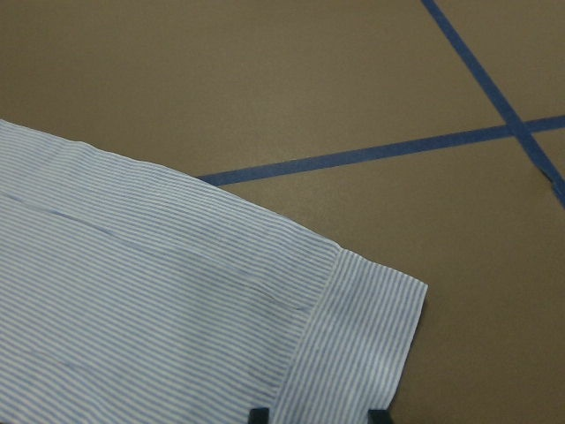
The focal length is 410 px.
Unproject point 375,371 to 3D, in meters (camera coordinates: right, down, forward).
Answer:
(0.038, 0.067, 0.171)

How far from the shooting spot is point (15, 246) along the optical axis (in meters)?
0.23

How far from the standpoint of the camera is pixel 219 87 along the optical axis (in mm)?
292

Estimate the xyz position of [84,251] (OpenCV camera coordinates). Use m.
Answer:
(-0.107, 0.022, 0.219)

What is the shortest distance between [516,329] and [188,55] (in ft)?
0.94

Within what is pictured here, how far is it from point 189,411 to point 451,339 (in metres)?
0.12

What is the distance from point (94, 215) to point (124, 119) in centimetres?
8.1

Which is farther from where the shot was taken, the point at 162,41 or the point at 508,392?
the point at 162,41

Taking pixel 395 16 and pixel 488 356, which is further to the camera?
pixel 395 16

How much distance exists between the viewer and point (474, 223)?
0.695 ft

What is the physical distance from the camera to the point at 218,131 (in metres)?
0.27

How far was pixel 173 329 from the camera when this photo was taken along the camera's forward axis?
0.19 meters

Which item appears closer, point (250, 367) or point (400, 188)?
point (250, 367)

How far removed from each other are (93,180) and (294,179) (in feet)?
0.40

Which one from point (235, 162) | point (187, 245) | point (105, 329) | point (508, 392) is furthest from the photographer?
point (235, 162)

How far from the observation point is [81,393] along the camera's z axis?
17.6 centimetres

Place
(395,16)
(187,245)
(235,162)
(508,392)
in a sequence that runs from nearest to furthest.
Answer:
(508,392)
(187,245)
(235,162)
(395,16)

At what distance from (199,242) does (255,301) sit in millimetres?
47

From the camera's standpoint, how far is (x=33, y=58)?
0.33 metres

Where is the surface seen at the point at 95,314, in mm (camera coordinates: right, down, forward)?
(-91, 50, 198)

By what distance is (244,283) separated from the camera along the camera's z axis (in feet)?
0.66

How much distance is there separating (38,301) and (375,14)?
31.3 cm

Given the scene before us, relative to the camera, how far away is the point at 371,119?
262mm
